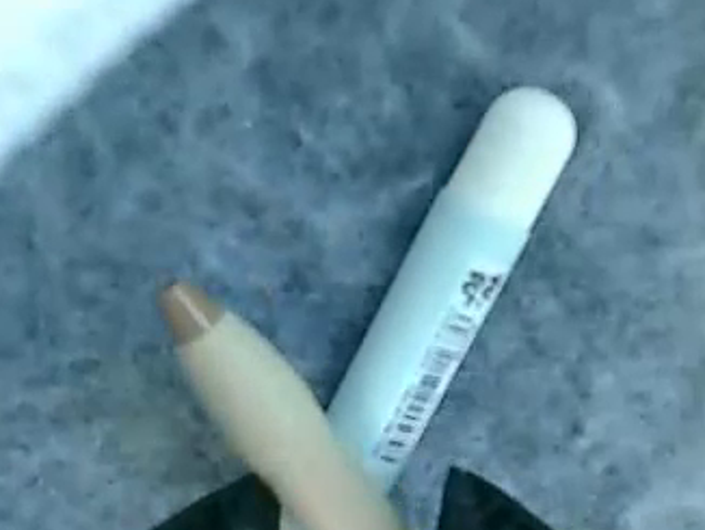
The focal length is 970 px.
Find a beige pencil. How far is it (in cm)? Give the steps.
Location: (288, 418)
Edge pixels: (298, 522), (364, 472)
Size in the image = √((364 - 298)² + (522 - 472)²) = 83 px
Real size ≈ 1.1 cm
Distance from the camera = focal length · real size / size in the image = 970 · 1.1 / 83 = 12.9 cm
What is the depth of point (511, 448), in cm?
13.8
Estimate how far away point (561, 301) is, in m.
0.132
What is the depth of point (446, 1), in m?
0.120
